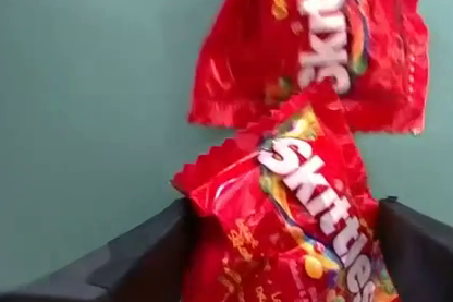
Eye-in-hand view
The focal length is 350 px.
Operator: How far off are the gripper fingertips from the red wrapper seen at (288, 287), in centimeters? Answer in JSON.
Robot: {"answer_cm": 2.6}
